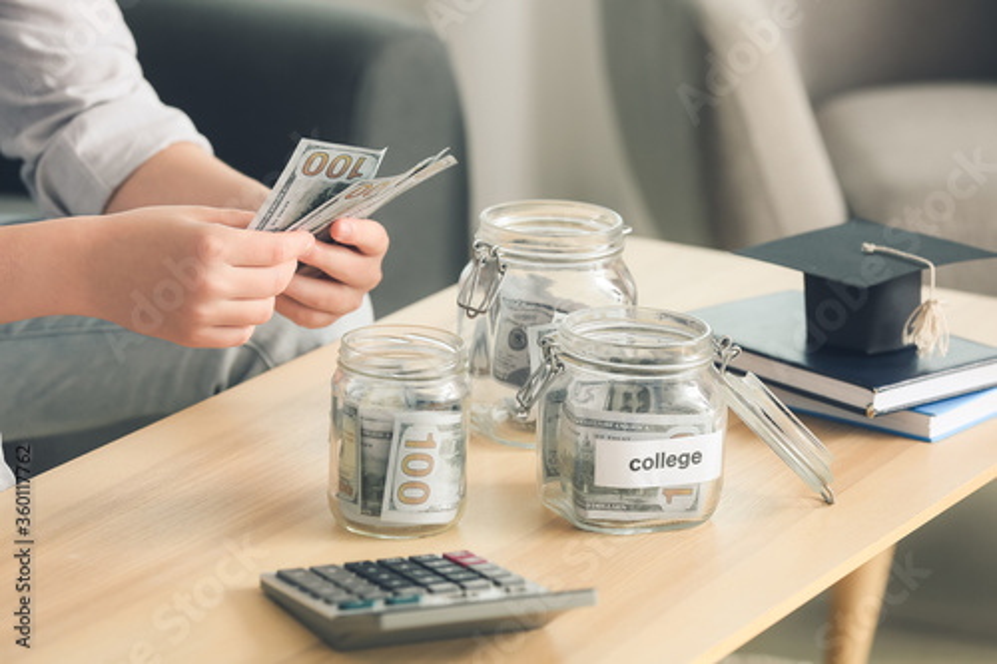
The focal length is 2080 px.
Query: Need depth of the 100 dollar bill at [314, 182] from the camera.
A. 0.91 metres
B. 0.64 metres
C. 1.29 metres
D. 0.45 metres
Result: C
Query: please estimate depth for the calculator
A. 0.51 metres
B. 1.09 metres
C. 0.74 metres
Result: B
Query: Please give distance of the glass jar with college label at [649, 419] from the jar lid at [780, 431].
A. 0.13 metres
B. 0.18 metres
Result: A
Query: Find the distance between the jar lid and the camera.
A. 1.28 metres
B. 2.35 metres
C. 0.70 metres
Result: A
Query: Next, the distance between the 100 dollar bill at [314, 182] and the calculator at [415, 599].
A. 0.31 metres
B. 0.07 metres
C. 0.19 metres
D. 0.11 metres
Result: A
